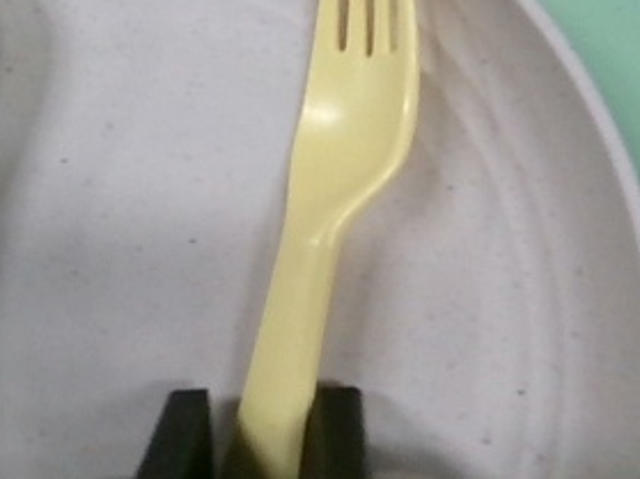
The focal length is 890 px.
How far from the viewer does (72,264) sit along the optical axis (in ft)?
0.576

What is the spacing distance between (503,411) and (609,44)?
0.072 meters

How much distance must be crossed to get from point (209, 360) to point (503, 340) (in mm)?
54

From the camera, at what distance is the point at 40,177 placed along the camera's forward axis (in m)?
0.178

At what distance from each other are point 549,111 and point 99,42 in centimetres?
9.1

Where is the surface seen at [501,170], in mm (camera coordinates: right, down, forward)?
(32, -12, 157)

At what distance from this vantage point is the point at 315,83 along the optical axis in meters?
0.156

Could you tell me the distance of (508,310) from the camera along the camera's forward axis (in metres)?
0.159

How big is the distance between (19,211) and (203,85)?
45mm

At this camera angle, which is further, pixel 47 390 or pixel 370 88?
pixel 47 390

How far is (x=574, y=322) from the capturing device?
0.500 ft

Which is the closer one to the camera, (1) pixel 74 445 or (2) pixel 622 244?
(2) pixel 622 244

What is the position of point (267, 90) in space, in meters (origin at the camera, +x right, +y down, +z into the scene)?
(-0.010, -0.030, 0.173)

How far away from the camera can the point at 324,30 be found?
0.157 m

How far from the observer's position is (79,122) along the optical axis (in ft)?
0.584

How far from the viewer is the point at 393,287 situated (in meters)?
0.163

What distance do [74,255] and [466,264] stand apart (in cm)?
7.6

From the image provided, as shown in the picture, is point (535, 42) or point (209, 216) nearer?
point (535, 42)

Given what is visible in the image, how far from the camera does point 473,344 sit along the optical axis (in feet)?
0.527

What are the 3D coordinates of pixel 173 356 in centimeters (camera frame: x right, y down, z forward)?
(-2.8, 2.1, 17.1)

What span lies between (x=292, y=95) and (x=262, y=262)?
3.3 centimetres
